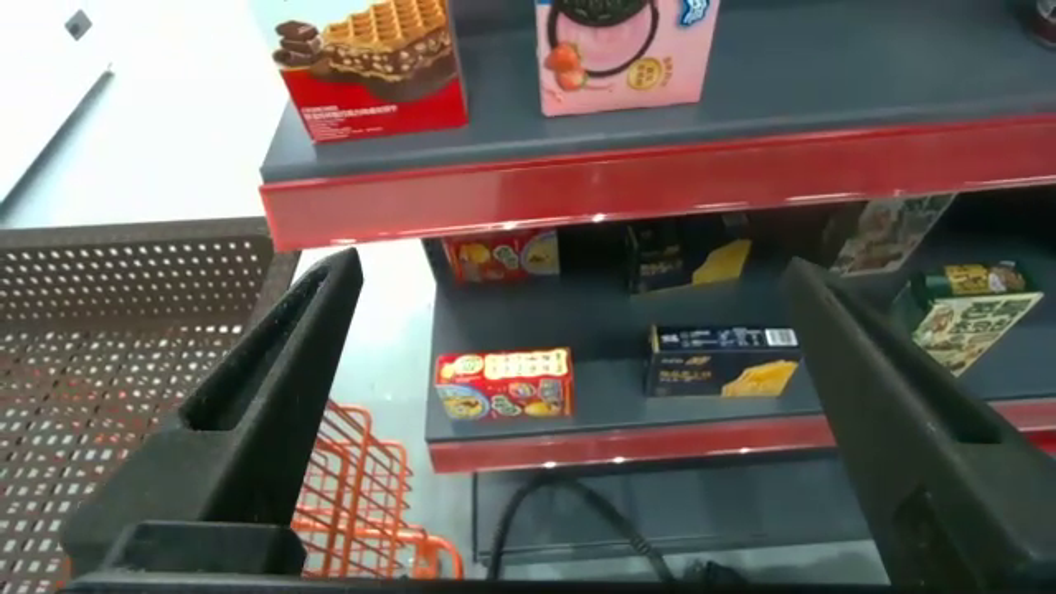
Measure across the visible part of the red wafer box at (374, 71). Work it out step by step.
Physical size ≈ 9.2 cm
Opposite edges: (288, 86), (455, 58)
Size in pixels = √((455 − 288)² + (86 − 58)²) = 169 px
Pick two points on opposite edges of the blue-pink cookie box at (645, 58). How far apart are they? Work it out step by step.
Physical size ≈ 9.4 cm
Opposite edges: (537, 58), (708, 58)
Size in pixels = 708 − 537 = 171 px
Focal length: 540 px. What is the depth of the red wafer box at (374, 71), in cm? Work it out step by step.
Depth = focal length × physical size ÷ size in pixels = 540 × 9.2 ÷ 169 = 29.4 cm
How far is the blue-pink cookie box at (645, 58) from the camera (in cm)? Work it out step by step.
Depth = focal length × physical size ÷ size in pixels = 540 × 9.4 ÷ 171 = 29.7 cm
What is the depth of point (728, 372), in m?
0.613
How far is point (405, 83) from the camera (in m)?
0.291
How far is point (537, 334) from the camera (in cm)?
72.5
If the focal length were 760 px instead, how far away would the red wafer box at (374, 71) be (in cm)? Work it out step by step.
Depth = focal length × physical size ÷ size in pixels = 760 × 9.2 ÷ 169 = 41.4 cm
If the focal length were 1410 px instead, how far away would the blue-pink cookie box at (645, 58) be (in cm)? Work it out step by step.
Depth = focal length × physical size ÷ size in pixels = 1410 × 9.4 ÷ 171 = 77.5 cm
